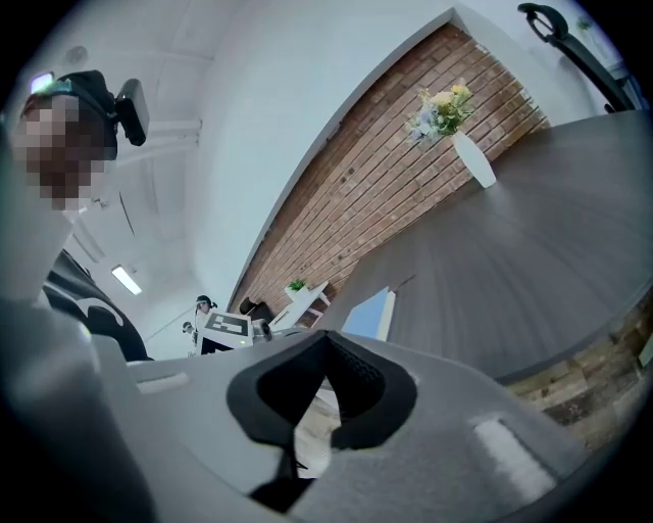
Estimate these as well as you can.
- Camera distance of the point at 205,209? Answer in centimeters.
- It's roughly 157.7 cm from the lens.
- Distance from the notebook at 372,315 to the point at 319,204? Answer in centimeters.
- I get 81.8 cm.
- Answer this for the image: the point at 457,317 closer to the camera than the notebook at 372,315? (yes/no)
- Yes
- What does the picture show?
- A fisheye view past a black gripper shows a room with a dark grey table, a white vase of flowers, a brick wall section and a person wearing head-mounted gear.
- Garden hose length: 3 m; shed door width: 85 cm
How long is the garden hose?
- 3 m
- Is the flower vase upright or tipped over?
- The vase is standing upright.
